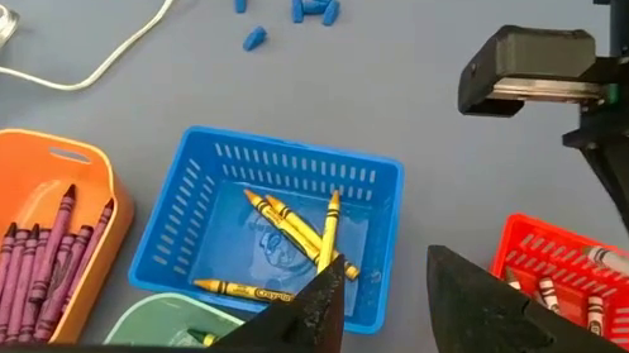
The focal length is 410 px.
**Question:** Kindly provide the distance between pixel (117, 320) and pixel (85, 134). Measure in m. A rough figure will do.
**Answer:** 0.16 meters

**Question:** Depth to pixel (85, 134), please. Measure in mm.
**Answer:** 355 millimeters

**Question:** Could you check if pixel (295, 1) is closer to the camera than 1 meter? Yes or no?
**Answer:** yes

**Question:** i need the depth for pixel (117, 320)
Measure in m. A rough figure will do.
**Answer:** 0.29 meters

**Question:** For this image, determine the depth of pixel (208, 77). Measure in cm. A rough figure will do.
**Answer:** 38 centimeters

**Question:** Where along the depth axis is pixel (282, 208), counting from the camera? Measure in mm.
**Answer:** 308 millimeters

